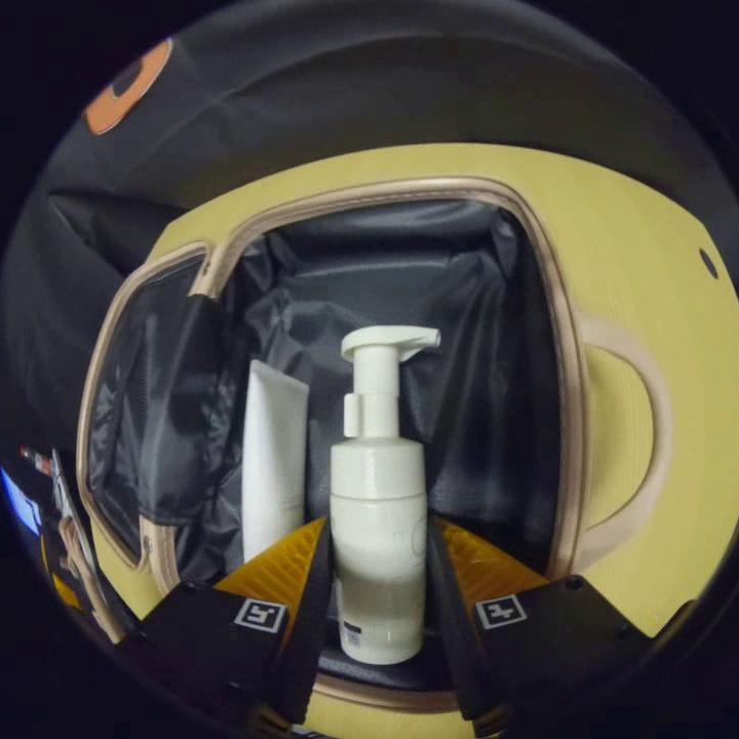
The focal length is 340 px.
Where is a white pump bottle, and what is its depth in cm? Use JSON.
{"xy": [379, 513], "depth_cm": 11.7}
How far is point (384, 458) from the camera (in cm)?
12.4
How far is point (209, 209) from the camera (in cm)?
36.1
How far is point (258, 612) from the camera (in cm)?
6.9
